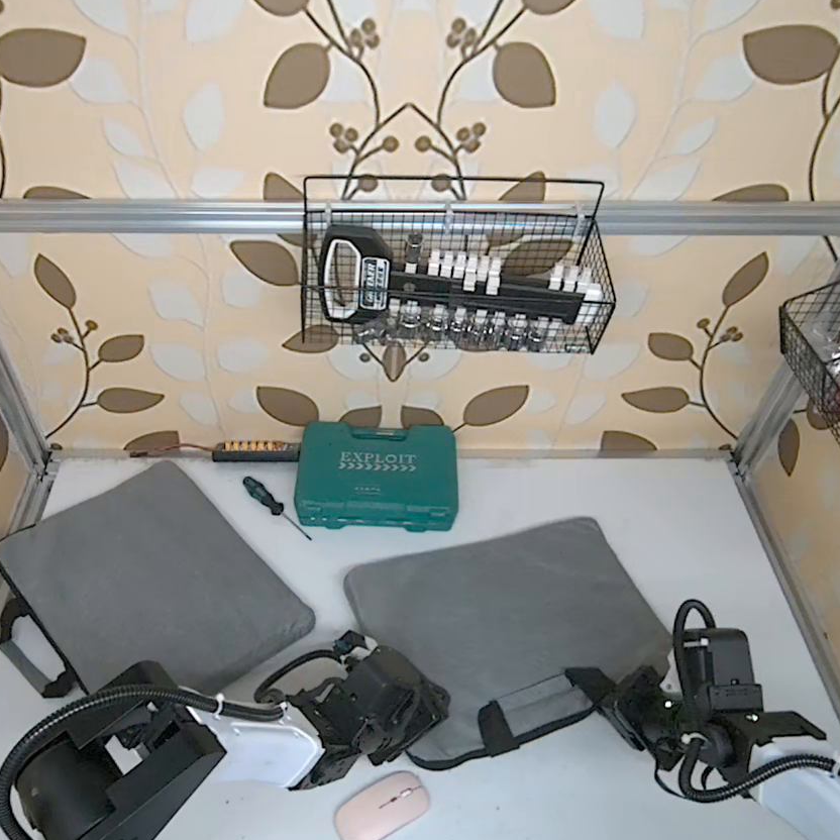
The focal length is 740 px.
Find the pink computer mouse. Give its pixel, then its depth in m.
(381, 804), 0.852 m
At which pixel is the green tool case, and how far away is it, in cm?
(352, 477), 115.2 cm
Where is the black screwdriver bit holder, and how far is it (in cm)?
(226, 448), 122.4 cm
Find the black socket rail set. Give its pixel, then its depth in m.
(355, 272), 0.860 m
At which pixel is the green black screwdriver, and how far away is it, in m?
(251, 484), 1.176 m
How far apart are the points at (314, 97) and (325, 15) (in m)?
0.08
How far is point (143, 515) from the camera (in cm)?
113.1
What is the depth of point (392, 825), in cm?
84.6
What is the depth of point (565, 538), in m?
1.11
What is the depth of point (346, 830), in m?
0.86
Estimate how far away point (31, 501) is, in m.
1.24
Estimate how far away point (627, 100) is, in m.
0.85
